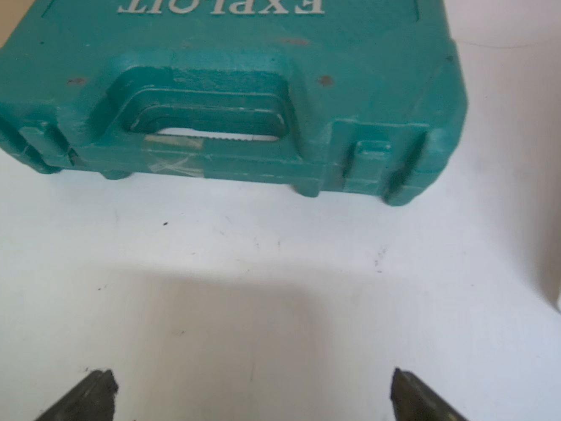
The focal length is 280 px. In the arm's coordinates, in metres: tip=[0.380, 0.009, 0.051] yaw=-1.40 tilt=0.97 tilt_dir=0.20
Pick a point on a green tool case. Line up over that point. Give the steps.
Green tool case: pixel (314, 64)
Where the gripper would land: (255, 386)
Offset right in the image ≈ 0.030 m
Offset up in the image ≈ 0.125 m
Image right, in the arm's axes = (cos(yaw), sin(yaw)) = (cos(-1.40), sin(-1.40)) = (0.170, -0.985)
Image up, in the arm's axes = (-sin(yaw), cos(yaw)) = (0.985, 0.170)
Move = offset right × image right + offset up × image up = 0.030 × (0.170, -0.985) + 0.125 × (0.985, 0.170) = (0.128, -0.008) m
Target = tip + move = (0.380, 0.009) + (0.128, -0.008) = (0.508, 0.001) m
Length of the move = √(0.128² + (-0.008)²) = 0.128 m
Already lined up (within 0.02 m)? 0.128 ≥ 0.02, so no
